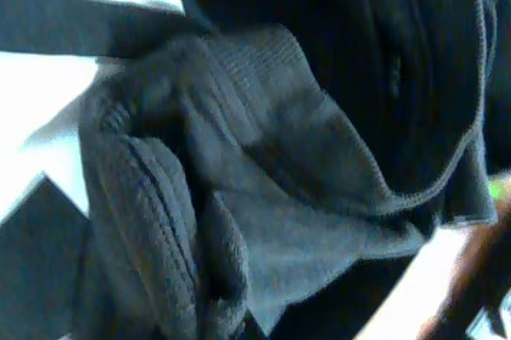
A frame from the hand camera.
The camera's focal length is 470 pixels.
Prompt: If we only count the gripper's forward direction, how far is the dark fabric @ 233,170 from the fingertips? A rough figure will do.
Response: Estimated 6 centimeters.

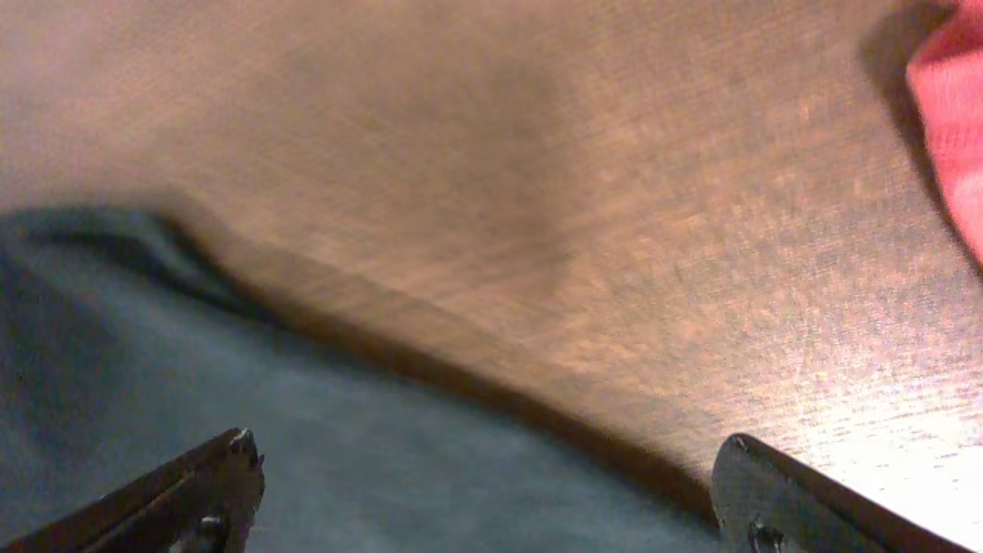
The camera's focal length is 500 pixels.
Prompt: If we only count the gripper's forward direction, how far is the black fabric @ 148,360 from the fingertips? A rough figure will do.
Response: Estimated 10 centimeters.

